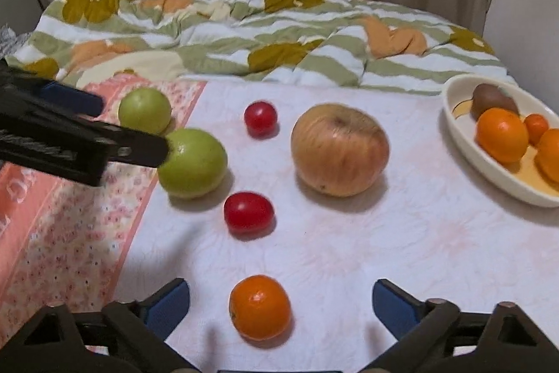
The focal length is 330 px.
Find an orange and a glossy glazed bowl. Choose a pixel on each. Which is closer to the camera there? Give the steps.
Orange: pixel (260, 307), depth ≈ 16.6 cm
Glossy glazed bowl: pixel (505, 186), depth ≈ 23.0 cm
Compare the depths: 16.6 < 23.0
Answer: orange
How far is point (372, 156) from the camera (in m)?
0.208
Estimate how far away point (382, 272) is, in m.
0.210
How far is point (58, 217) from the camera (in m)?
0.238
